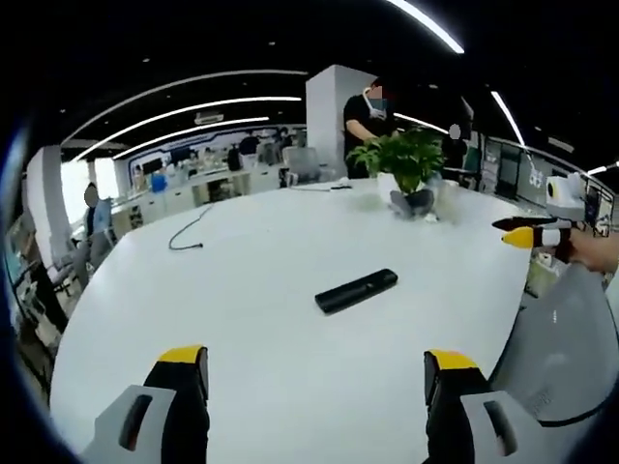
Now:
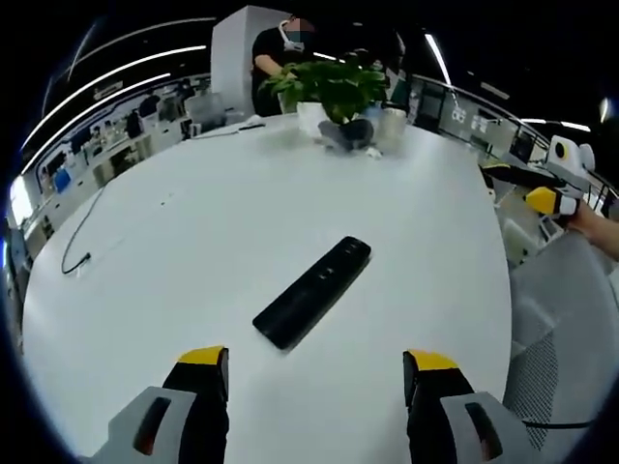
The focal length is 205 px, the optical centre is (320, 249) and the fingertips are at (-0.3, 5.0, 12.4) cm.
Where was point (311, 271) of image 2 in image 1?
[357, 282]
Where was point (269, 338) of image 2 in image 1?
[320, 305]
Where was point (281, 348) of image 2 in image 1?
[325, 311]
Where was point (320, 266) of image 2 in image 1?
[364, 280]
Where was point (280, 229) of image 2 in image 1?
[346, 260]
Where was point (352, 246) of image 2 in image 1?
[387, 275]
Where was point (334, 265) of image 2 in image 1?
[372, 282]
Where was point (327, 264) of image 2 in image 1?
[369, 281]
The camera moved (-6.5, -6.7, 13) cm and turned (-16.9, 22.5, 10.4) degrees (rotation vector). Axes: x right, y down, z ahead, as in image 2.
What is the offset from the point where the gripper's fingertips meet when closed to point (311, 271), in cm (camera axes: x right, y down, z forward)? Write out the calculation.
In image 1: (357, 282)
Lens distortion: small
With the camera's turn undone = (357, 282) rotated by (16.9, -22.5, -10.4) degrees = (275, 221)
Parallax in y = 221 − 271 = -50 px
Pixels from centre = 221 − 249 = -28 px
Depth = (focal length × move down − pixels from centre × move ahead) / parallax = (205 × (-6.7) − (-28) × 13) / (-50) = (-1373.5 − (-364)) / (-50) = -1009.5 / (-50) = 20.2 cm
Right of the camera = (x − centre x) × depth / focal length = (311 − 320) × 20.2 / 205 = -0.9 cm
Down from the camera = (y − centre y) × depth / focal length = (271 − 249) × 20.2 / 205 = 2.2 cm
Offset = (right, down, depth) − fingertips = (-0.9, 2.2, 20.2) − (-0.3, 5.0, 12.4) = (-0.6, -2.8, 7.8) cm
Is that point where the fingertips would close? no
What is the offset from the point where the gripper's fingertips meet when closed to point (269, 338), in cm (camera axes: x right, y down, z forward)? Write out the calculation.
In image 1: (320, 305)
Lens distortion: small
With the camera's turn undone = (320, 305) rotated by (16.9, -22.5, -10.4) degrees = (242, 251)
Parallax in y = 251 − 338 = -87 px
Pixels from centre = 251 − 249 = 2 px
Depth = (focal length × move down − pixels from centre × move ahead) / parallax = (205 × (-6.7) − 2 × 13) / (-87) = (-1373.5 − 26) / (-87) = -1399.5 / (-87) = 16.1 cm
Right of the camera ≈ -4.4 cm
Down from the camera ≈ 7.7 cm
Offset = (right, down, depth) − fingertips = (-4.4, 7.7, 16.1) − (-0.3, 5.0, 12.4) = (-4.1, 2.7, 3.7) cm
Is that point where the fingertips would close? no
